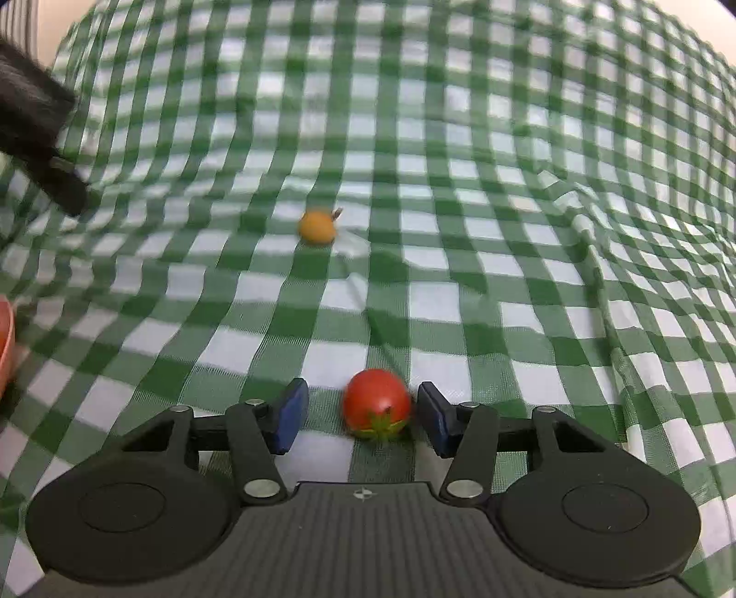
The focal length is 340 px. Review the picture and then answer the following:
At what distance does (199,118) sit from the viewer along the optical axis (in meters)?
0.38

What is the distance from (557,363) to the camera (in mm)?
181

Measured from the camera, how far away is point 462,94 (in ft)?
1.25

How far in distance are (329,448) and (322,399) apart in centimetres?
2.7

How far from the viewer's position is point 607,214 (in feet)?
1.12

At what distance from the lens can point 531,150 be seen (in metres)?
0.39

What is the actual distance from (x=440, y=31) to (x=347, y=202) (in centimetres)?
29.4

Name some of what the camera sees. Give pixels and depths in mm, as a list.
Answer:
- red cherry tomato (377, 405): 138 mm
- wrinkled green-and-white checked cloth (506, 229): 298 mm
- small orange fruit (317, 226): 255 mm

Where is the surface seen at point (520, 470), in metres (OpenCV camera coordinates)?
(0.066, 0.069, 0.123)

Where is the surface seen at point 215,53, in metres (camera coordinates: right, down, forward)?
(-0.207, -0.352, 0.345)

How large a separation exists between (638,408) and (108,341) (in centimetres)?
32.9

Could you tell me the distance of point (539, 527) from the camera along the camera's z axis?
0.138 ft

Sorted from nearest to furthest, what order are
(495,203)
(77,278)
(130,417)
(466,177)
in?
(130,417) < (77,278) < (495,203) < (466,177)

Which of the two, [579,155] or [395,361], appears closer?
[395,361]

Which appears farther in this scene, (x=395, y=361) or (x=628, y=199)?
(x=628, y=199)

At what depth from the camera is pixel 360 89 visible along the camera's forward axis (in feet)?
1.24

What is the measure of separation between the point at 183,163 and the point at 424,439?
1.429ft

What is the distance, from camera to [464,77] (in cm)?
37.1
